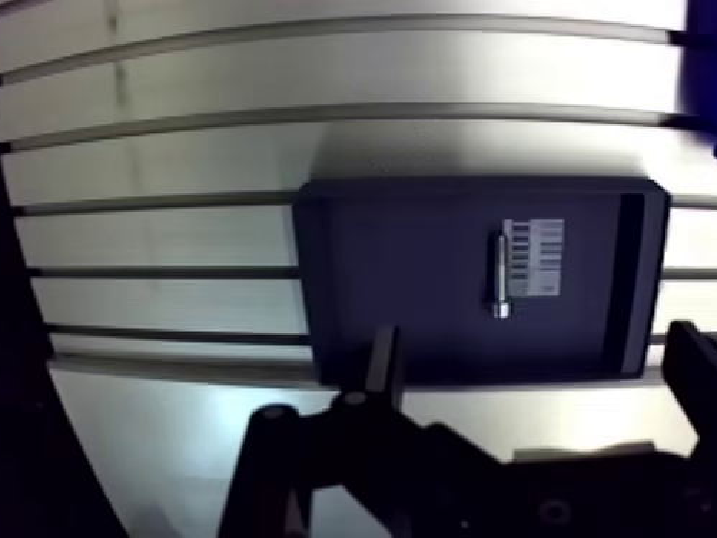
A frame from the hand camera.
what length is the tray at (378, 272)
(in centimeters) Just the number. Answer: 20.9
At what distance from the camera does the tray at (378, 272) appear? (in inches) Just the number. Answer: 13.1
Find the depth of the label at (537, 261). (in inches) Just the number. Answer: 12.9
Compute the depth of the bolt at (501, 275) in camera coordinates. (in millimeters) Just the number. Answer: 322
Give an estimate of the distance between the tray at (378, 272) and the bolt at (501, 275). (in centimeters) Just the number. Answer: 7.4
